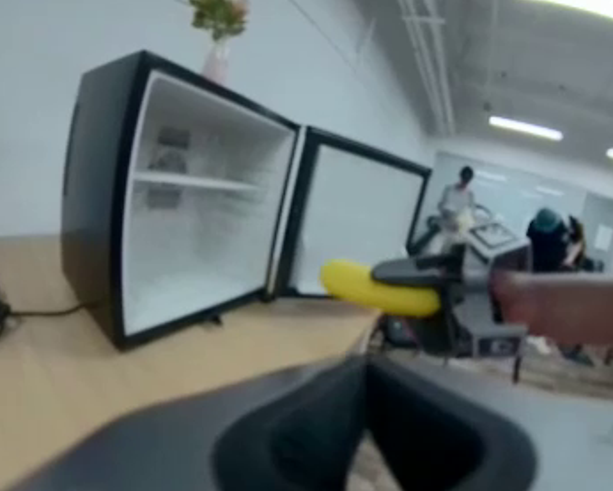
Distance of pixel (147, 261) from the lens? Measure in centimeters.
63.8 centimeters
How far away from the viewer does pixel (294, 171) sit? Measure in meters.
0.663 meters
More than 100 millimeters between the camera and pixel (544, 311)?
yes
